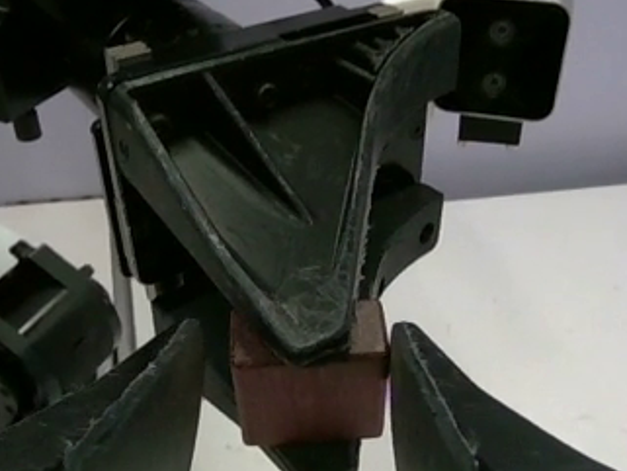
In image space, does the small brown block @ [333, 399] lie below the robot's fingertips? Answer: yes
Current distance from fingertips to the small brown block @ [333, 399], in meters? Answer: 0.014 meters
